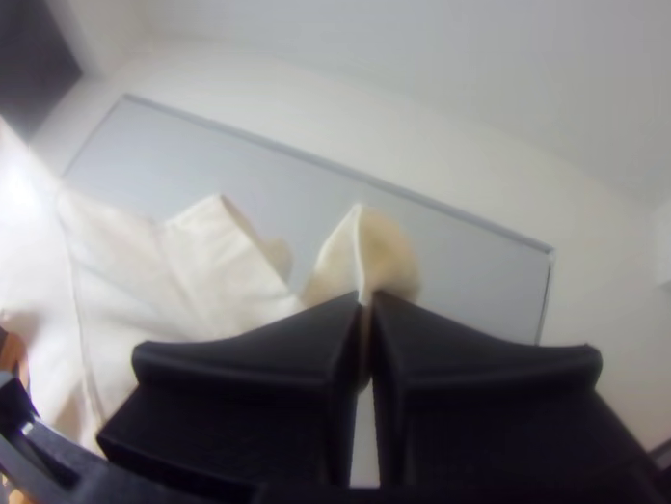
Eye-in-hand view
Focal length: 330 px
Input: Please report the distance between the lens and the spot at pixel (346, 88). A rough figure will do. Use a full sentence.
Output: The camera is separated from the spot at pixel (346, 88) by 1104mm.
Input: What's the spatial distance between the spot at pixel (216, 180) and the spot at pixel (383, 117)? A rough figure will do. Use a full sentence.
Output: The Euclidean distance from the spot at pixel (216, 180) to the spot at pixel (383, 117) measures 594mm.
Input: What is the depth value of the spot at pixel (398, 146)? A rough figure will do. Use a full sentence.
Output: In camera coordinates, the spot at pixel (398, 146) has a depth of 1018mm.
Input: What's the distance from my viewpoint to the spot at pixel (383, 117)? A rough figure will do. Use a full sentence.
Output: The range from the camera to the spot at pixel (383, 117) is 1058mm.
